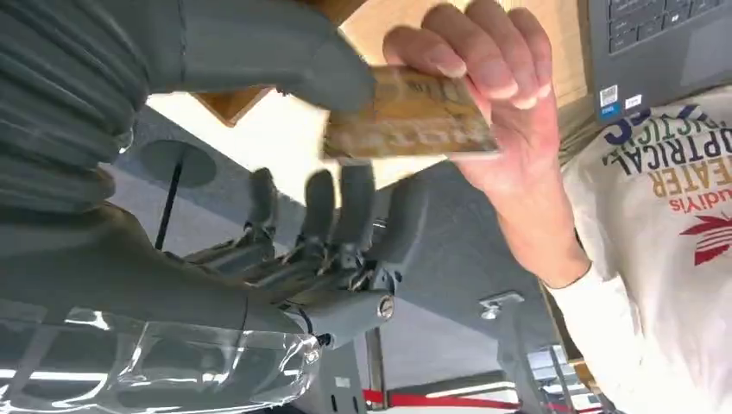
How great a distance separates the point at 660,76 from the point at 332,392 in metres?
1.095

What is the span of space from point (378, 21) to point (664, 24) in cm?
24.4

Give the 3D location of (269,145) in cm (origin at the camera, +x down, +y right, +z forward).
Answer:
(-7.0, -10.5, 40.3)

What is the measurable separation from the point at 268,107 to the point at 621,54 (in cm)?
33.1

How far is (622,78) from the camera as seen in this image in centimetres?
36.3

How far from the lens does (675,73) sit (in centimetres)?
36.3

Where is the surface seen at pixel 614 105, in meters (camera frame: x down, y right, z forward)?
(-0.111, 0.262, 0.394)

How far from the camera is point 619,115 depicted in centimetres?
40.8

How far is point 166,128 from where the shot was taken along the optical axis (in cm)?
134.1

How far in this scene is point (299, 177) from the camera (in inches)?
17.93

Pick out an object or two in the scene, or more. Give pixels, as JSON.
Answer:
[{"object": "gold card", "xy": [414, 116]}]

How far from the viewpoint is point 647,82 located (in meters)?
0.369

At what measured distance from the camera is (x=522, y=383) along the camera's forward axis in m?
2.846

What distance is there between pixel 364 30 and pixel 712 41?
31.6cm

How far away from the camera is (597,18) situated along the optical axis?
0.305 m
